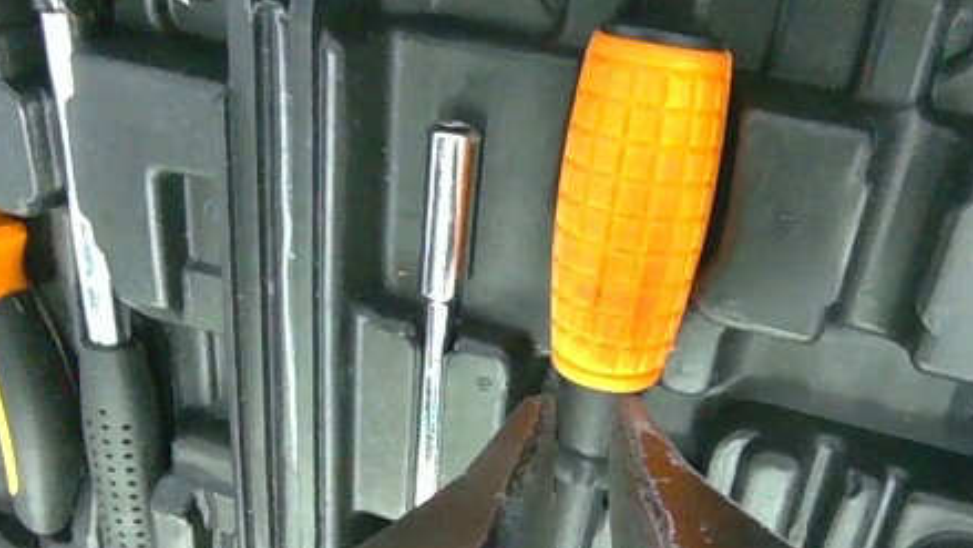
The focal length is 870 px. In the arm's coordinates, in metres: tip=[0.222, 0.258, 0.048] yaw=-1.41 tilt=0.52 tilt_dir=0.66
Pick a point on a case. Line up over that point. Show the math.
Case: pixel (963, 176)
Going straight down, the gripper lands at: (595, 389)
Error right in the image: about 0.058 m
Error up in the image: about 0.039 m
Image right, in the arm's axes = (cos(yaw), sin(yaw)) = (cos(-1.41), sin(-1.41)) = (0.160, -0.987)
Image up, in the arm's axes = (-sin(yaw), cos(yaw)) = (0.987, 0.160)
Move = error right * image right + error up * image up = 0.058 * (0.160, -0.987) + 0.039 * (0.987, 0.160) = (0.048, -0.051) m
New position = tip + move = (0.222, 0.258) + (0.048, -0.051) = (0.270, 0.207) m
Length of the move = sqrt(0.048^2 + (-0.051)^2) = 0.070 m
Lined up before the move (within 0.02 m)? 0.070 >= 0.02, so no
